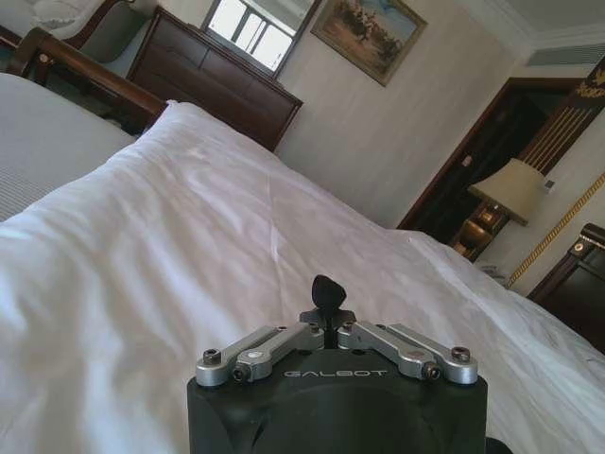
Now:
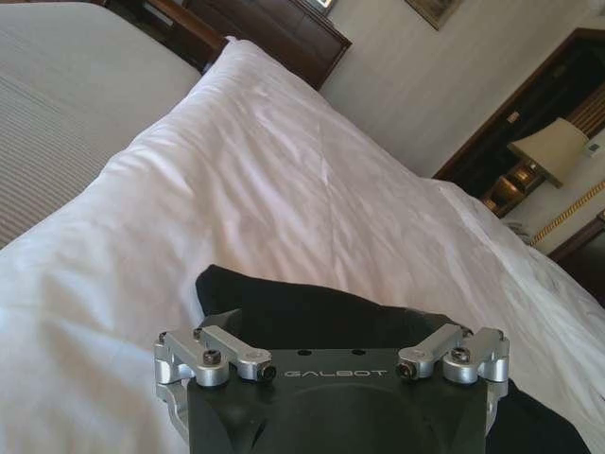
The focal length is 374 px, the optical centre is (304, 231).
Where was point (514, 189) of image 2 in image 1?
[482, 231]
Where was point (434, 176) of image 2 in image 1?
[399, 226]
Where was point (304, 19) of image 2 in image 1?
[253, 82]
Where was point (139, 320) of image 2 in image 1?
out of view
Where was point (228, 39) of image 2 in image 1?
[168, 103]
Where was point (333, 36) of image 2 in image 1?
[283, 97]
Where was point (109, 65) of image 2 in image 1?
[8, 136]
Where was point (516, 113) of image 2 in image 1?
[469, 157]
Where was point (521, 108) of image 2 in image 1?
[472, 152]
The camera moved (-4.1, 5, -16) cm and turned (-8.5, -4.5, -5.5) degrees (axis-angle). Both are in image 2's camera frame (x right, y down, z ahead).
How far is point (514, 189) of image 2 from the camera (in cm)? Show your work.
Same point in image 1: (482, 231)
Lens distortion: small
Corrected for the turn = (482, 231) rotated by (8.5, 4.5, 5.5) degrees = (523, 193)
Parallax in x = 523 − 514 = 9 px, too small to triangulate
Depth by eye ≈ 250.2 cm
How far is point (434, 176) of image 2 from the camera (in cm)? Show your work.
Same point in image 1: (399, 226)
Lens distortion: small
Corrected for the turn = (399, 226) rotated by (8.5, 4.5, 5.5) degrees = (435, 180)
Parallax in y = 180 − 176 = 4 px, too small to triangulate
Depth by eye ≈ 382.5 cm
